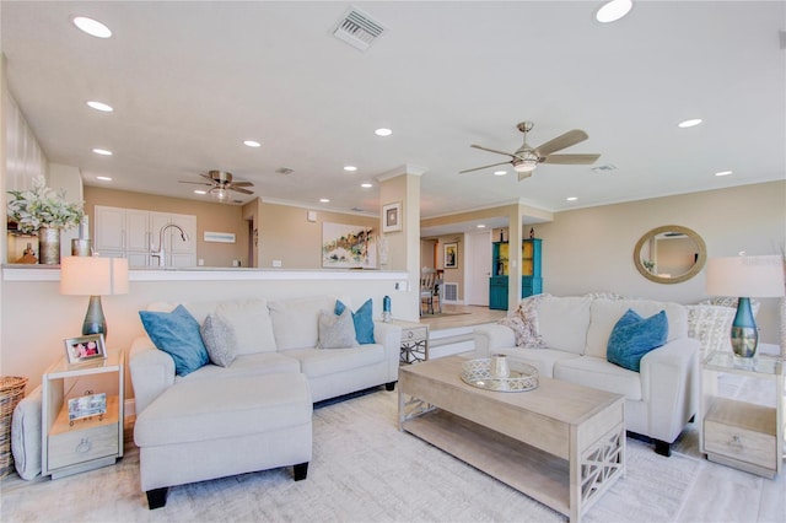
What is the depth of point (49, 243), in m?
2.539
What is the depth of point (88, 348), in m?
2.176
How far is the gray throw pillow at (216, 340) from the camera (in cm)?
257.2
